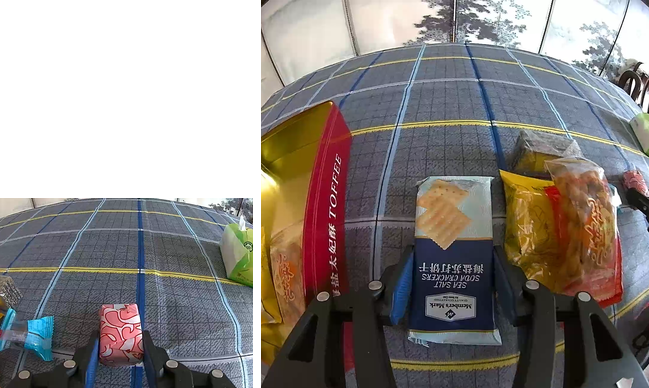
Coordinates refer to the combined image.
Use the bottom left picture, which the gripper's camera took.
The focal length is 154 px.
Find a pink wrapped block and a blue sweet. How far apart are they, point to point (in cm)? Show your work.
Pink wrapped block: at (121, 334), depth ≈ 10.7 cm
Blue sweet: at (30, 337), depth ≈ 10.7 cm
Offset in the image plane ≈ 7.4 cm
Depth offset = 10.7 − 10.7 = 0.0 cm
Straight-line distance = √(offset in the image plane² + depth offset²) = √(7.4² + 0.0²) = 7.4 cm
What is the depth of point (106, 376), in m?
0.11
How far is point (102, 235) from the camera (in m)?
0.24
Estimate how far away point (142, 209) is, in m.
0.33
